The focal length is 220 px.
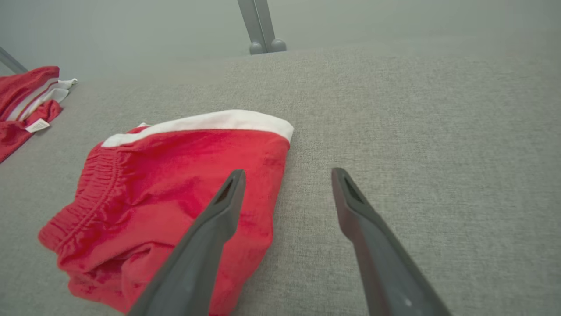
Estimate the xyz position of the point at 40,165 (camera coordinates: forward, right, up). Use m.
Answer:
(0.267, -0.315, -0.011)

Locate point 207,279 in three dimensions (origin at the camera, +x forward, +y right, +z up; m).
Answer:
(0.065, -0.022, -0.037)

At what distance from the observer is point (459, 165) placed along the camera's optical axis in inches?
6.24

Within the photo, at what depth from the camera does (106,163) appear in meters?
0.153

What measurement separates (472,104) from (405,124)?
0.065 meters

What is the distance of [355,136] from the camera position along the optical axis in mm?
190

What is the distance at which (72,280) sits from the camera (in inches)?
5.55

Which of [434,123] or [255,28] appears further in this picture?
[255,28]

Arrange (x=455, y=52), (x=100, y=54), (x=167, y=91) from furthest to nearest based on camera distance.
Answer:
1. (x=100, y=54)
2. (x=167, y=91)
3. (x=455, y=52)

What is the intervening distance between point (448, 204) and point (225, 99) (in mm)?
237

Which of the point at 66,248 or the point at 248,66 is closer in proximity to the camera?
the point at 66,248

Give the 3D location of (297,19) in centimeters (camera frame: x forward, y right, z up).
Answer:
(53.4, 4.3, 34.5)

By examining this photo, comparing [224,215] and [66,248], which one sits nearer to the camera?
[224,215]

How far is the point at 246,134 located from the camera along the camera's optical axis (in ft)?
0.553

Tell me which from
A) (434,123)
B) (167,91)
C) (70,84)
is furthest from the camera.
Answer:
(70,84)

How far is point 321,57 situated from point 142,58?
69.1cm

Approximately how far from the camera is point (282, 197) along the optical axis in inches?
6.75

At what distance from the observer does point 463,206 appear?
0.469 ft

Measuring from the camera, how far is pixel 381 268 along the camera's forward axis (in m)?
0.063

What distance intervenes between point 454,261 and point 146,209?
0.657 ft

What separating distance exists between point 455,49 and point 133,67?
0.896 metres

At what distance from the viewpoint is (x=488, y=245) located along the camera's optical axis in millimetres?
129

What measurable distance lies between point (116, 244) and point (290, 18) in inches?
22.98
